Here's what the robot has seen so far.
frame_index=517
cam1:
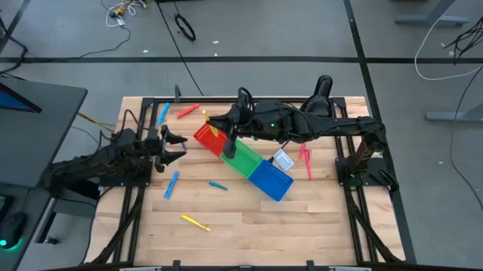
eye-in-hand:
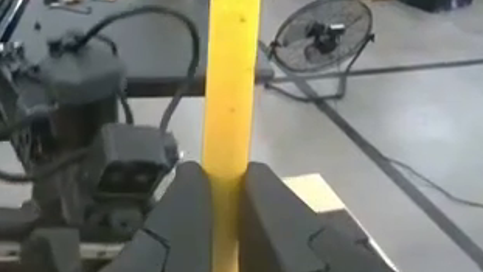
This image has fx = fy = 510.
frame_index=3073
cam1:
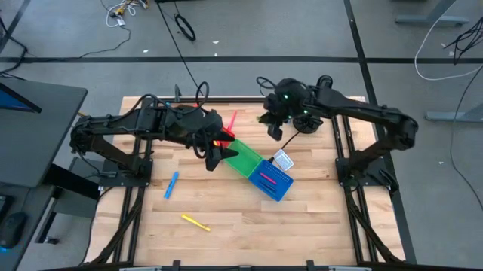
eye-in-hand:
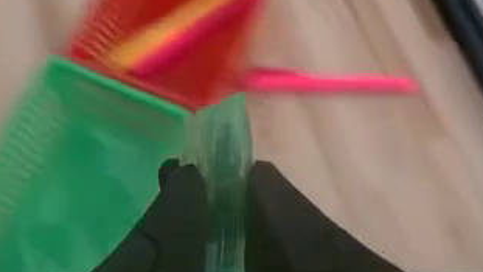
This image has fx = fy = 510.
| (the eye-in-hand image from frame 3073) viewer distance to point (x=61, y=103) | 35 centimeters |
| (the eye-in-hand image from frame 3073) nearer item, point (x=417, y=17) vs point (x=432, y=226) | point (x=432, y=226) |
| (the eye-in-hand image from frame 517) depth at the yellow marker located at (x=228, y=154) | 10 centimeters |
